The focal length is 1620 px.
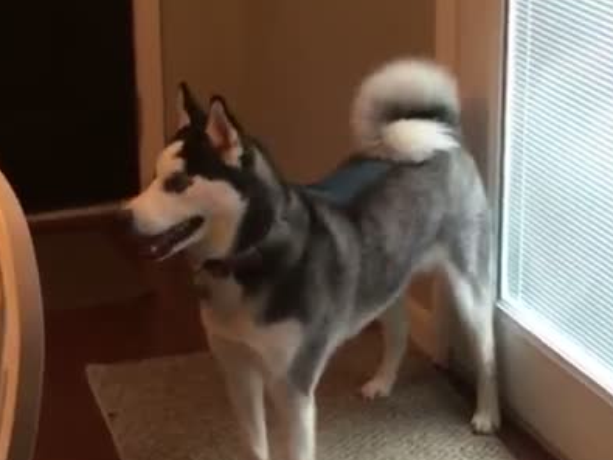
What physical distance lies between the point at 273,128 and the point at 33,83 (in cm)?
62

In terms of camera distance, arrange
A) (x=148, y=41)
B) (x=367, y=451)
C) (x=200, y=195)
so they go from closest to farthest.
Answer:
(x=200, y=195) < (x=367, y=451) < (x=148, y=41)

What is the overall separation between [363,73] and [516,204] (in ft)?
2.01

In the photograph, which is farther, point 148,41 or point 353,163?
point 148,41

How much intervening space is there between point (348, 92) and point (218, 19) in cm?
70

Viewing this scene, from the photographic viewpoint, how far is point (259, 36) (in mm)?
4053

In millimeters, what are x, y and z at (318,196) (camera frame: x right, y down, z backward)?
(21, -57, -2776)

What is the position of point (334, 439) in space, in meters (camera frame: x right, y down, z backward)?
(0.05, 0.40, -3.12)

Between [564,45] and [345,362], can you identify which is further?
[345,362]

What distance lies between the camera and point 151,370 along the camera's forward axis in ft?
11.2

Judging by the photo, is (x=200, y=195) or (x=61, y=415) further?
(x=61, y=415)

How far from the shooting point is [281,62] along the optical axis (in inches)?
155

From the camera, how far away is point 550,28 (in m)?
2.79

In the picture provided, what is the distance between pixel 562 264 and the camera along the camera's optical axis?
2.87 metres

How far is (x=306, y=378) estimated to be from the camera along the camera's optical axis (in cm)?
270

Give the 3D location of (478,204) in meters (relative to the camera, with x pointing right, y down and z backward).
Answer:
(0.32, -0.05, -3.00)

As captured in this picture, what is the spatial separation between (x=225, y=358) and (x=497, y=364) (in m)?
0.66

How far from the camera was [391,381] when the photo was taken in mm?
3293

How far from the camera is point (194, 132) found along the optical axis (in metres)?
2.50

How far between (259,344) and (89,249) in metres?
1.52

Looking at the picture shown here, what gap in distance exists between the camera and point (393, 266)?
289 cm

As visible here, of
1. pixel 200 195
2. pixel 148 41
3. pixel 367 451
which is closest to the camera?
pixel 200 195

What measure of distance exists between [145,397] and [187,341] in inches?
12.2
